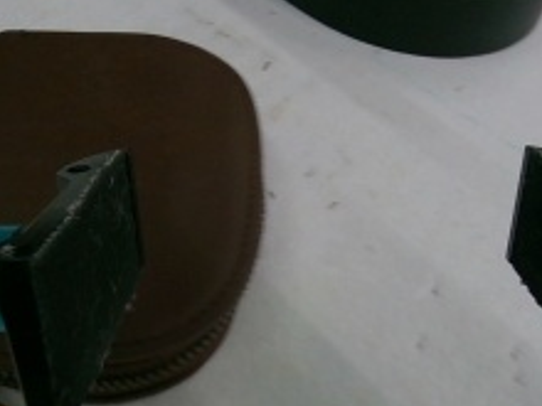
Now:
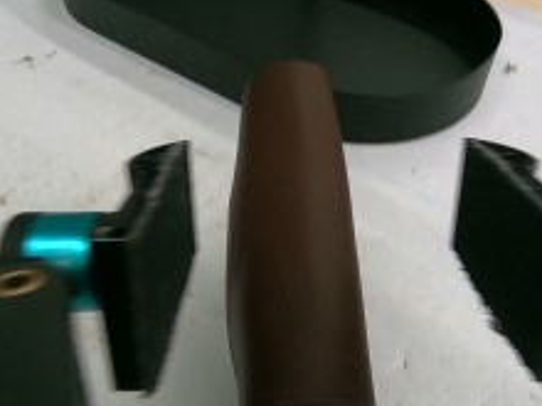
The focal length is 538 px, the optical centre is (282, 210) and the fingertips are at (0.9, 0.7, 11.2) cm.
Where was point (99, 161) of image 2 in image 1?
[105, 24]
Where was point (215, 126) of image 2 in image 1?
[241, 9]
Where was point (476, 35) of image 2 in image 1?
out of view
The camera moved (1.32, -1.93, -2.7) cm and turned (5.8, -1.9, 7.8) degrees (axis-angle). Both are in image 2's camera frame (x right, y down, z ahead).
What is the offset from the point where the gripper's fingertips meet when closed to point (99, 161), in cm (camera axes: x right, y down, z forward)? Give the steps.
Same point in image 1: (105, 24)
Lens distortion: small
With the camera's turn undone = (105, 24) rotated by (-5.8, 1.9, -7.8) degrees = (110, 108)
Parallax in y = 108 − 161 = -53 px
Pixels from centre = 108 − 210 = -102 px
Depth = (focal length × move down − pixels from centre × move ahead) ÷ parallax = (538 × (-1.93) − (-102) × (-2.7)) ÷ (-53) = (-1038.34 − 275.4) ÷ (-53) = -1313.74 ÷ (-53) = 24.8 cm
Right of the camera = (x − centre x) × depth ÷ focal length = (99 − 282) × 24.8 ÷ 538 = -8.4 cm
Down from the camera = (y − centre y) × depth ÷ focal length = (161 − 210) × 24.8 ÷ 538 = -2.3 cm
From the fingertips = (right, down, depth) − fingertips = (-8.4, -2.3, 24.8) − (0.9, 0.7, 11.2) = (-9.3, -3.0, 13.6) cm
Between the fingers? no
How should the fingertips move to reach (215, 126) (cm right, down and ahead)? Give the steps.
Same point in image 1: (241, 9)
Lens distortion: small
With the camera's turn undone = (241, 9) rotated by (-5.8, 1.9, -7.8) degrees = (238, 75)
Parallax in y = 75 − 126 = -51 px
Pixels from centre = 75 − 210 = -135 px
Depth = (focal length × move down − pixels from centre × move ahead) ÷ parallax = (538 × (-1.93) − (-135) × (-2.7)) ÷ (-51) = (-1038.34 − 364.5) ÷ (-51) = -1402.84 ÷ (-51) = 27.5 cm
Right of the camera = (x − centre x) × depth ÷ focal length = (215 − 282) × 27.5 ÷ 538 = -3.4 cm
Down from the camera = (y − centre y) × depth ÷ focal length = (126 − 210) × 27.5 ÷ 538 = -4.3 cm
From the fingertips = (right, down, depth) − fingertips = (-3.4, -4.3, 27.5) − (0.9, 0.7, 11.2) = (-4.3, -5.0, 16.3) cm
Between the fingers? no
